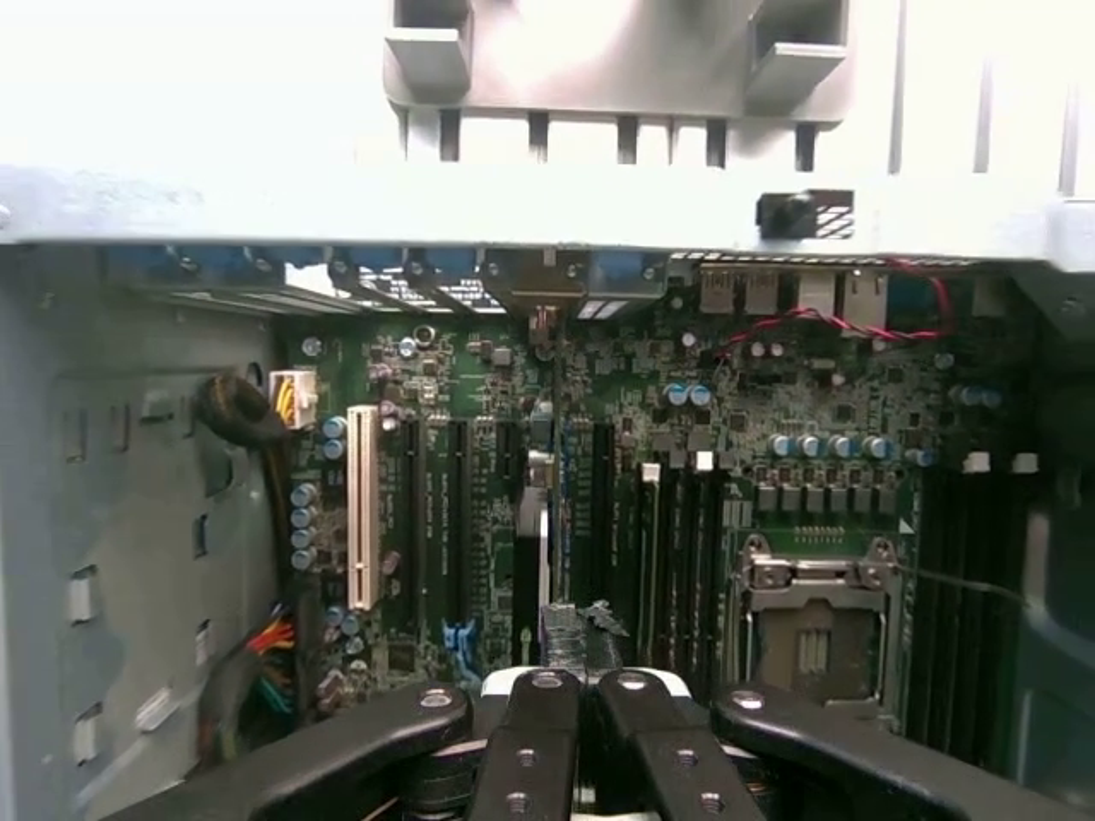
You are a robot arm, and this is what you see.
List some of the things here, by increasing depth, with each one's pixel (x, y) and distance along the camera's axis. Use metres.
- white expansion slot: [363, 421], 0.278 m
- red wire: [943, 300], 0.280 m
- blue capacitor: [674, 394], 0.282 m
- blue capacitor: [808, 445], 0.283 m
- blue capacitor: [840, 447], 0.283 m
- blue capacitor: [781, 445], 0.284 m
- blue capacitor: [336, 426], 0.285 m
- black memory slot: [666, 560], 0.290 m
- black memory slot: [686, 548], 0.290 m
- black memory slot: [938, 505], 0.291 m
- black memory slot: [984, 537], 0.291 m
- black memory slot: [957, 531], 0.291 m
- black memory slot: [459, 467], 0.291 m
- black memory slot: [601, 498], 0.291 m
- black memory slot: [413, 561], 0.291 m
- black memory slot: [707, 628], 0.294 m

